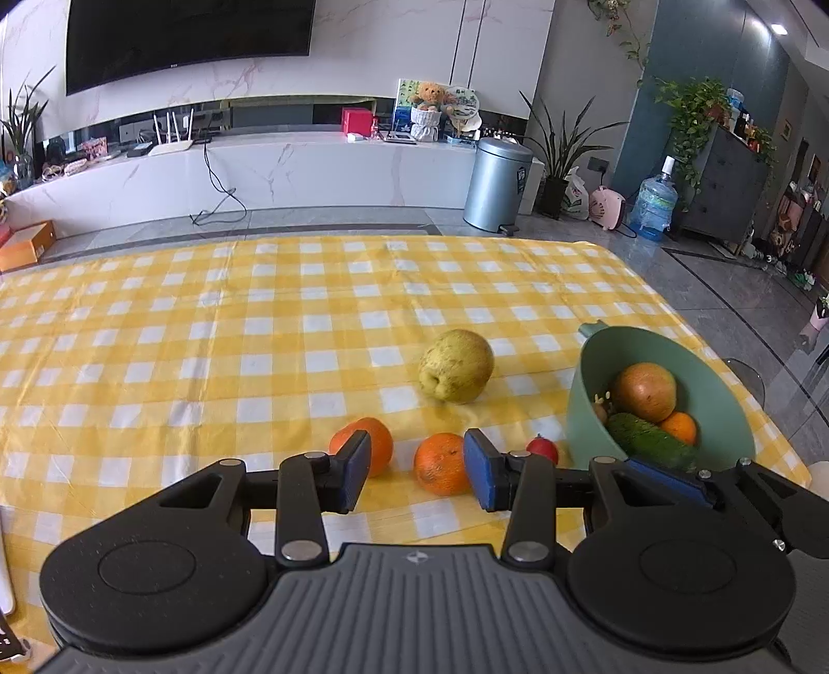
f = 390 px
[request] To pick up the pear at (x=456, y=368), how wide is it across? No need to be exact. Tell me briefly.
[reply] The pear at (x=456, y=368) measures 55 mm across.
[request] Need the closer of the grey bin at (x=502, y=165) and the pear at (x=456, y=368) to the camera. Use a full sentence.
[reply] Of the grey bin at (x=502, y=165) and the pear at (x=456, y=368), the one in front from the camera's view is the pear.
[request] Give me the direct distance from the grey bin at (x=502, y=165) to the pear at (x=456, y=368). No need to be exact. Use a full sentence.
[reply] distance from the grey bin at (x=502, y=165) to the pear at (x=456, y=368) is roughly 1425 mm
